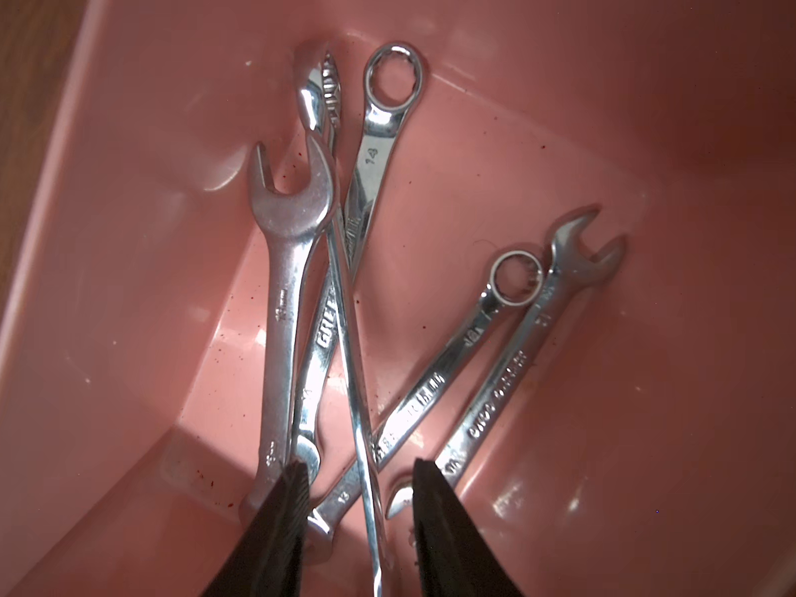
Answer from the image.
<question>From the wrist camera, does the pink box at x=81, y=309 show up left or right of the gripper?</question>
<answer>Left.</answer>
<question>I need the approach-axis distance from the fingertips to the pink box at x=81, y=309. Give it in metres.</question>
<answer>0.011m.</answer>
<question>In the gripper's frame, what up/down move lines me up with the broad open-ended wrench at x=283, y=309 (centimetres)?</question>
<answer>Up: 2.4cm.</answer>
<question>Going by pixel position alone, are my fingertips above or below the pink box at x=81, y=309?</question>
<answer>Below.</answer>
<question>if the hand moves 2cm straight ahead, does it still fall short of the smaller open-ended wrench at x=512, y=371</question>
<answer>Yes.</answer>
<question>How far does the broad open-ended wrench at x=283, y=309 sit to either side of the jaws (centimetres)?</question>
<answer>Left: 3.4cm.</answer>
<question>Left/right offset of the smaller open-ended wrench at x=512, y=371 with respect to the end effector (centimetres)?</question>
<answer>Right: 5.8cm.</answer>
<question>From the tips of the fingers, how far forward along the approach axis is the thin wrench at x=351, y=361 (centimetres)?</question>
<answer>5.0cm.</answer>
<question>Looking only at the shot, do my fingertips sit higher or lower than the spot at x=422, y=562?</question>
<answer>Higher.</answer>
